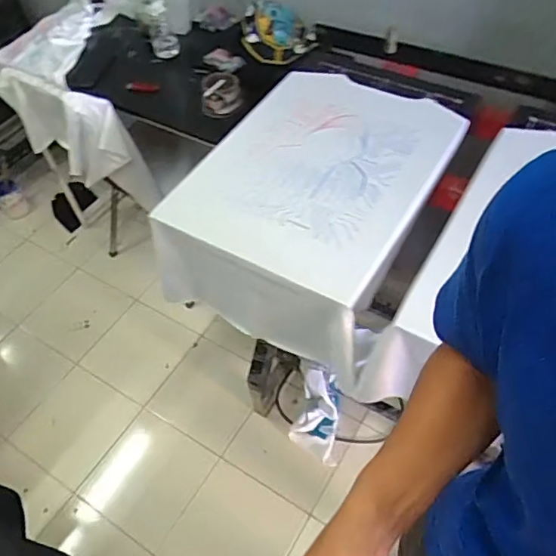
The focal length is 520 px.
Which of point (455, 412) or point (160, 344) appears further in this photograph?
point (160, 344)

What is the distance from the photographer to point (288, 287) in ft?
2.855

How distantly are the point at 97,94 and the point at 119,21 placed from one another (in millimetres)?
482

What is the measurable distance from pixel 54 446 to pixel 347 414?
36.89 inches

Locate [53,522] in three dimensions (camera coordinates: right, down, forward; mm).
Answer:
(-672, 731, 1557)

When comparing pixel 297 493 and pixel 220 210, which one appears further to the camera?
pixel 297 493

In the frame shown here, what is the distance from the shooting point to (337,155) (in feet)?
3.307

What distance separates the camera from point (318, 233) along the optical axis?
887 mm

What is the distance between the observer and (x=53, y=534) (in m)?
1.541

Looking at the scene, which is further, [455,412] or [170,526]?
[170,526]

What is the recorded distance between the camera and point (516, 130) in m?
1.002

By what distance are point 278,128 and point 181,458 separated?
1.045m

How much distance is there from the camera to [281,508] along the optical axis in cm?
151.1

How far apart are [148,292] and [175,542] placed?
0.953 metres

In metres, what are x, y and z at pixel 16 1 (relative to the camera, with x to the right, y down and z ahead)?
(-1.104, -1.164, 2.195)

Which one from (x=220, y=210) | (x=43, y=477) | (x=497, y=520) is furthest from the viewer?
(x=43, y=477)

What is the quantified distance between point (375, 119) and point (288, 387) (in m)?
0.936

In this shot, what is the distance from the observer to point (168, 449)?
1.596 m

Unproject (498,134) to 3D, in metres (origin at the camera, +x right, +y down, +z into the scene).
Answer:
(0.428, -0.278, 1.011)

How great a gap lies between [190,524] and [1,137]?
6.611 feet

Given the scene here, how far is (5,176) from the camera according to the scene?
2.388 m

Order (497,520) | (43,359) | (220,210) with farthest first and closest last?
(43,359)
(220,210)
(497,520)

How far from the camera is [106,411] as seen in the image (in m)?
1.713
